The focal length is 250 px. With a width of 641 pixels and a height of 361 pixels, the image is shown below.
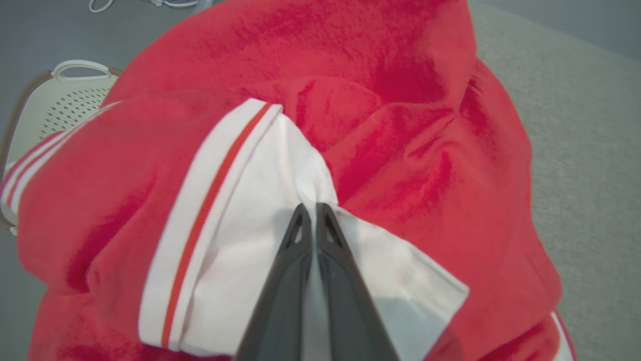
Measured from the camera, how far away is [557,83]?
0.178 meters

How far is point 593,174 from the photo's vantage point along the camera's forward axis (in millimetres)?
154

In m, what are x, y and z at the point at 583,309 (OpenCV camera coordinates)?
(0.148, 0.067, 0.129)

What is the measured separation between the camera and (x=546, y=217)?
5.68 inches

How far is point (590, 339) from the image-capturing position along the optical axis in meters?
0.125

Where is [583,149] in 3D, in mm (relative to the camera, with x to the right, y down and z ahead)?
(179, -28, 159)

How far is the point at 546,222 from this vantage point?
143 mm

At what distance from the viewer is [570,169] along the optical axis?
0.154m

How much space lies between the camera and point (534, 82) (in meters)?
0.177

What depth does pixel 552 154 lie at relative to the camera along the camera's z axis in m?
0.158

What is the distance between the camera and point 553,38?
196 mm

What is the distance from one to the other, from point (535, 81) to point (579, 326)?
166mm

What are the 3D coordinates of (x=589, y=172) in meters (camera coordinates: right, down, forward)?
(0.177, -0.012, 0.154)

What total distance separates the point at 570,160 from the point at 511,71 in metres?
0.077
